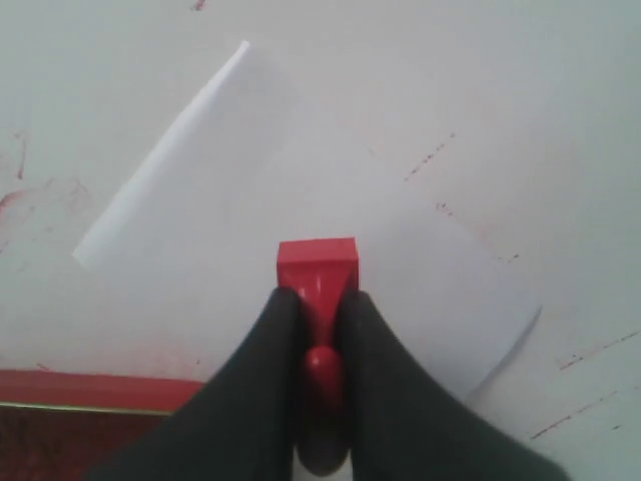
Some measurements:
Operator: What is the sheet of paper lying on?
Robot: The paper is lying on a pale surface with red marks on it.
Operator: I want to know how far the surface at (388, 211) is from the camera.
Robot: About 17.7 centimeters.
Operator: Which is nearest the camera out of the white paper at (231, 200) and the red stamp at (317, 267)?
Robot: The red stamp is nearer the lens.
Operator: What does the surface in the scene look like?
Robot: It is a flat, whitish surface with reddish smears and streaks.
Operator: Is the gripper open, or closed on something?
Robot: The gripper is closed on a red object.
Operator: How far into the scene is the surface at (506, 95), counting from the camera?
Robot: Somewhere near 17.7 centimeters.
